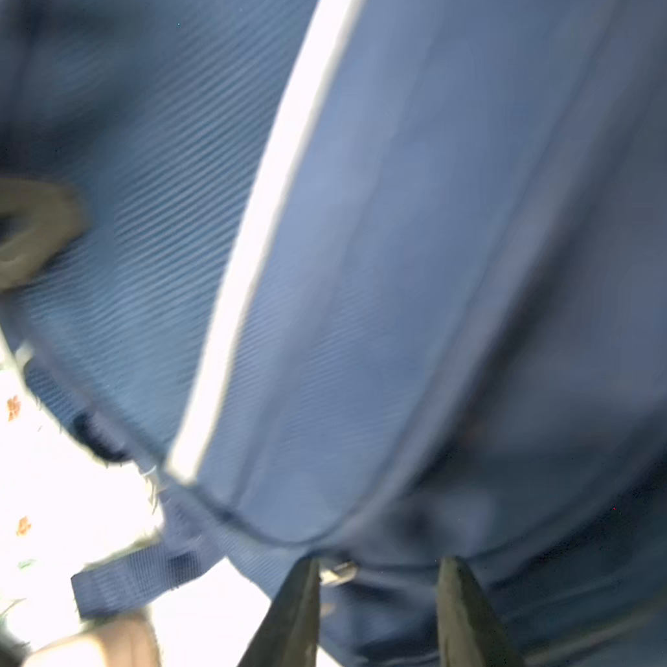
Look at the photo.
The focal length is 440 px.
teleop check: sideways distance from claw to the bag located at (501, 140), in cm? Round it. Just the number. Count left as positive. -2
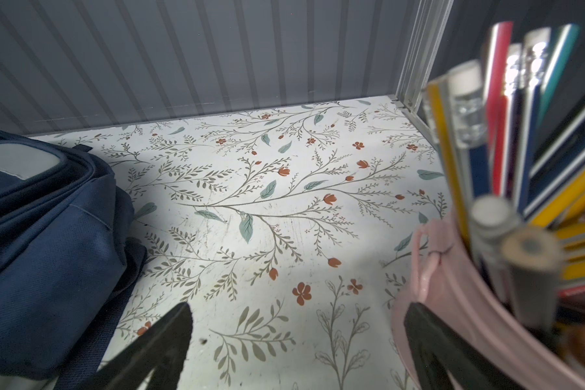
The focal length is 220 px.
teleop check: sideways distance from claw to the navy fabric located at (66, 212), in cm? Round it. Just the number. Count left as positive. 17
